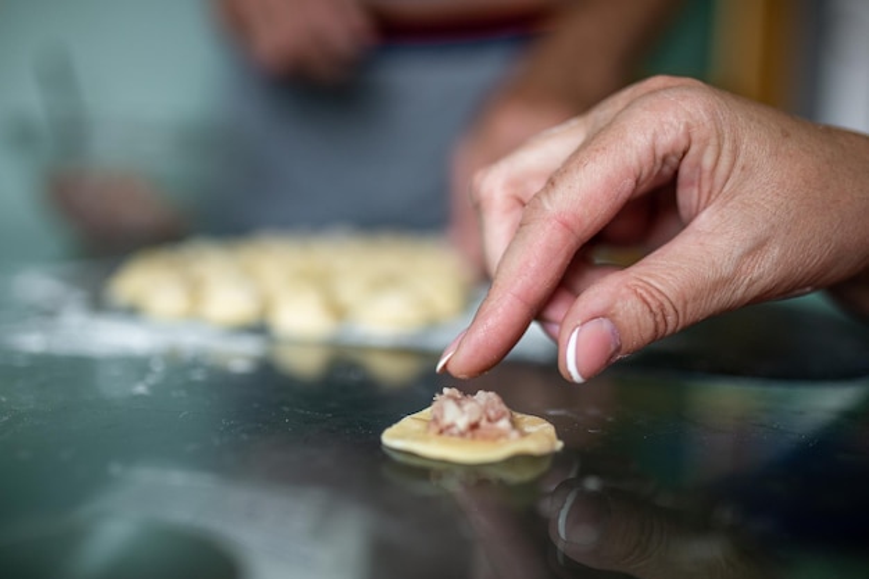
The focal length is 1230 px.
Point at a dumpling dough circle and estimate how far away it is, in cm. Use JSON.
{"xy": [469, 447], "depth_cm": 34.7}
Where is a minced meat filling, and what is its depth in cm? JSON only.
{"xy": [472, 415], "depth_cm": 35.6}
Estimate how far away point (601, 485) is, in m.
0.335
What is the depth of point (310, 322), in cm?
51.4
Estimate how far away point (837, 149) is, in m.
0.367
